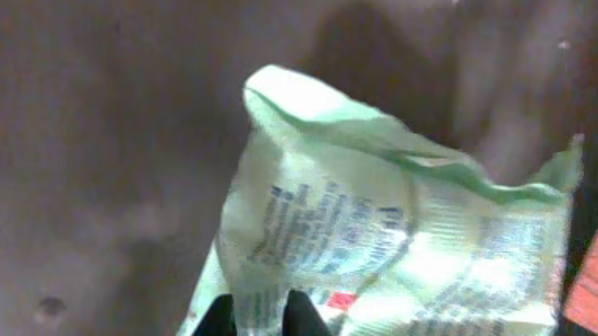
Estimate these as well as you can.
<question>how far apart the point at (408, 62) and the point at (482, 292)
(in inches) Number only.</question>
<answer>2.2</answer>
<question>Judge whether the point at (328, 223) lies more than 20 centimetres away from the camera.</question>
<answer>no</answer>
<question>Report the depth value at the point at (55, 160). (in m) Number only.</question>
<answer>0.100</answer>
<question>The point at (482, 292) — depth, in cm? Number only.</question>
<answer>10.5</answer>
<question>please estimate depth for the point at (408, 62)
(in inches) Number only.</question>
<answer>4.9</answer>
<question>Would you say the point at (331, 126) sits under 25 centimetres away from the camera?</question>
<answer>yes</answer>
